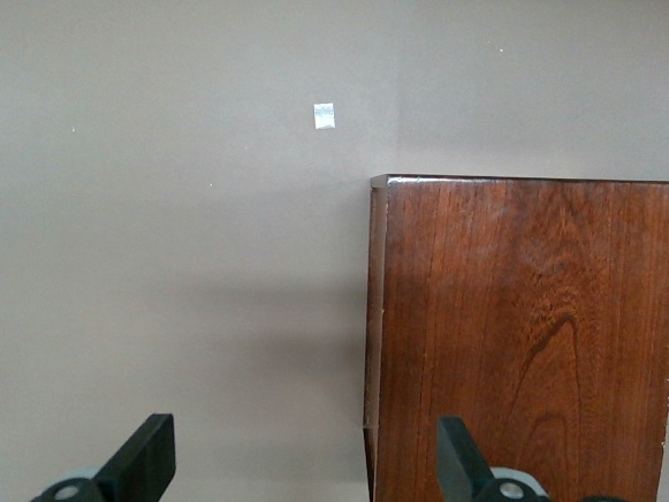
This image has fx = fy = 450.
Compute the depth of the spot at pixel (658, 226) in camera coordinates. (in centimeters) The camera is 36.3 centimeters from the spot at pixel (658, 226).
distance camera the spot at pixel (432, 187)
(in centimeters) I'd say 35.8 centimeters.
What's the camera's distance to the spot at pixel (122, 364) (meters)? I'd estimate 0.598 meters.
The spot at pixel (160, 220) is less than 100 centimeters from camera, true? Yes
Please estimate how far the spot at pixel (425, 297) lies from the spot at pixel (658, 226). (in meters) They're about 0.199 meters apart.
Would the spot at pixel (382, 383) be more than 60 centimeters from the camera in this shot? No
